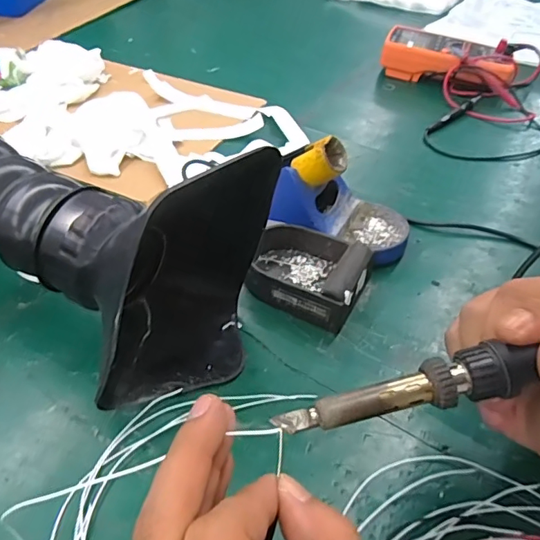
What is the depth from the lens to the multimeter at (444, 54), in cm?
74.9
